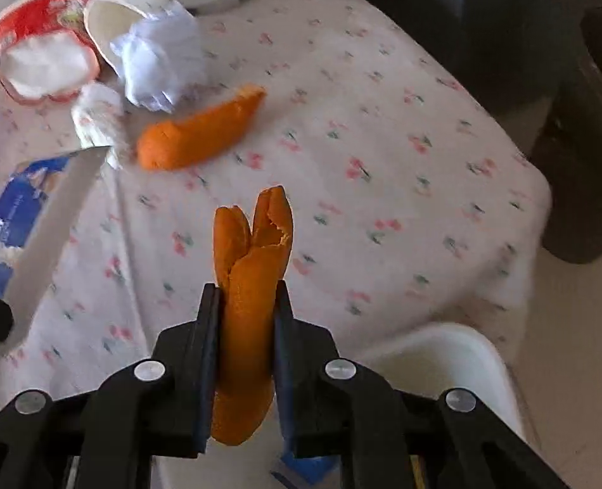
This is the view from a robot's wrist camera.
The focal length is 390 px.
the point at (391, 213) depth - 21 cm
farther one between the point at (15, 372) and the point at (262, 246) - The point at (15, 372)
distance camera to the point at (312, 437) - 7 cm
